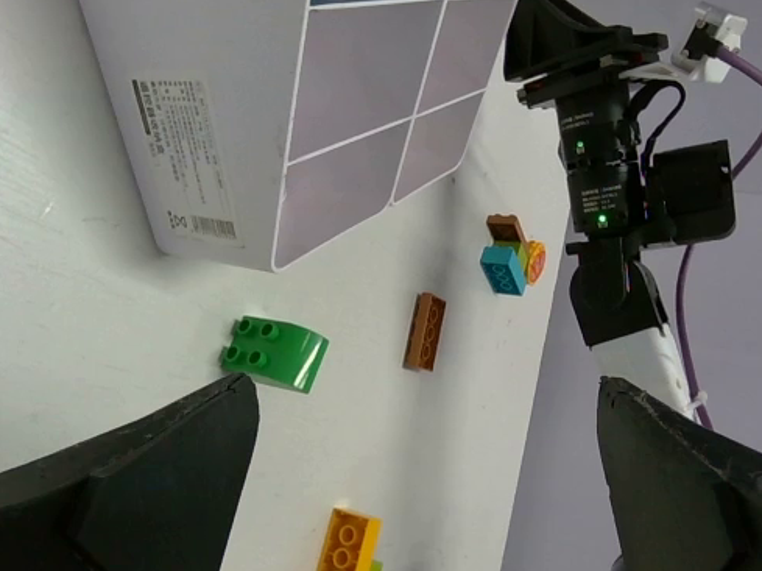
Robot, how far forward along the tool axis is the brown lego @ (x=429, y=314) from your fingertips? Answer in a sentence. The fingertips would come level with the brown lego @ (x=429, y=314) after a forward move of 249 mm.
